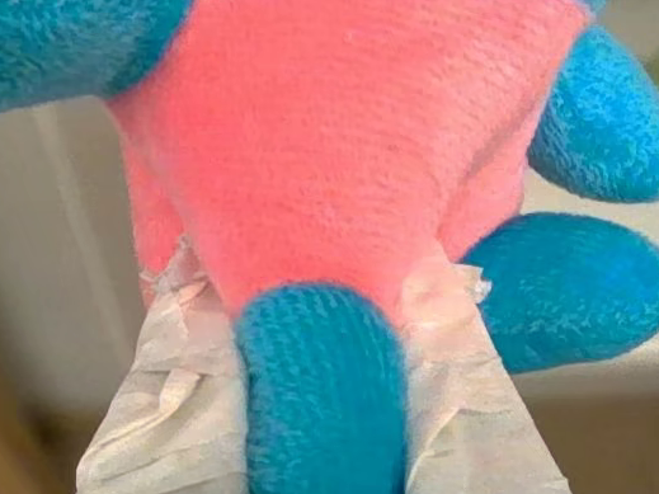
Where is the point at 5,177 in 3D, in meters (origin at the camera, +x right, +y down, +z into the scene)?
(-0.205, -0.044, 0.504)

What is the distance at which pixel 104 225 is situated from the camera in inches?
22.12

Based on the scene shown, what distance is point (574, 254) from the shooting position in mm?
142

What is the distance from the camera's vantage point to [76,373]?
2.319 ft

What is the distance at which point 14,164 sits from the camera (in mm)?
497

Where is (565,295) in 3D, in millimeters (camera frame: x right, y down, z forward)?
(38, 8, 140)

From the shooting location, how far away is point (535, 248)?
141 mm

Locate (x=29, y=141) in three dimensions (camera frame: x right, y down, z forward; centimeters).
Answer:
(-18.1, -6.4, 48.4)

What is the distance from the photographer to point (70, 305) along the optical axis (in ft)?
2.053

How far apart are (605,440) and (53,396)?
54.0cm

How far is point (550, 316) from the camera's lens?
13.9 cm

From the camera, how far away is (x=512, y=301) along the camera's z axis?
0.453ft

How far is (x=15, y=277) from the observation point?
1.933 ft
